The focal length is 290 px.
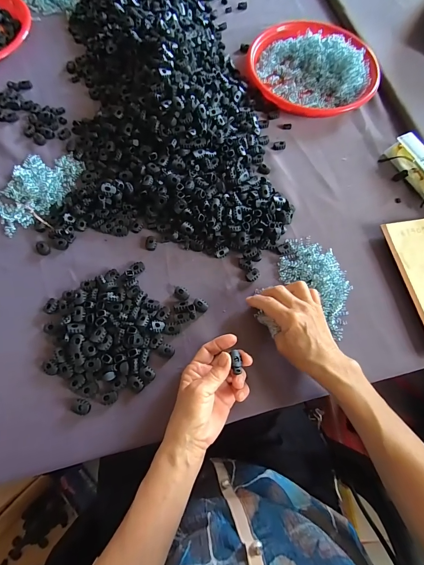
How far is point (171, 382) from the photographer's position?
1.276ft

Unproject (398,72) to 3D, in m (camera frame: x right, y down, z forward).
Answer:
(0.415, -0.469, 0.633)

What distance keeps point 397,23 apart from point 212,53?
454 millimetres

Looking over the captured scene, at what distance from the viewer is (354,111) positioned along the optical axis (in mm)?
562

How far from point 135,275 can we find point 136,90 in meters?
0.32

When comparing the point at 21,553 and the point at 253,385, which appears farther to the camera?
the point at 21,553

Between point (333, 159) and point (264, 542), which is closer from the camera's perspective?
point (264, 542)

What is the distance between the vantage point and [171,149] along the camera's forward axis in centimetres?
45.6

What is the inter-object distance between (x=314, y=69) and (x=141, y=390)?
2.183 ft

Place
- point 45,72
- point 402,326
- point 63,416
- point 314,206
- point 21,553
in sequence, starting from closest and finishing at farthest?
point 63,416, point 402,326, point 314,206, point 45,72, point 21,553

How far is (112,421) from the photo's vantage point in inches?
14.57

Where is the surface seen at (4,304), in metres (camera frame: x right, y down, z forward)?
(-0.297, 0.032, 0.411)

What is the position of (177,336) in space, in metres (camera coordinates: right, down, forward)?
(-0.049, 0.075, 0.400)

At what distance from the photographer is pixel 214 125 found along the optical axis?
48.4cm

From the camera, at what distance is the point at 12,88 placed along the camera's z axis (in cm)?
54.6

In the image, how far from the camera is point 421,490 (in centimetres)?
29.0

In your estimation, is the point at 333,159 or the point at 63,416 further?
the point at 333,159

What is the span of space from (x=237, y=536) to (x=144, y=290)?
0.987 feet

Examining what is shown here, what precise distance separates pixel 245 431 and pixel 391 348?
246mm

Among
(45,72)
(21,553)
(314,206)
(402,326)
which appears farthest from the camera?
(21,553)

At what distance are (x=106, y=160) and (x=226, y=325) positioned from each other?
1.120ft

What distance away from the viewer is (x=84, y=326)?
38.5 centimetres

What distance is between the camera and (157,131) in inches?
17.98
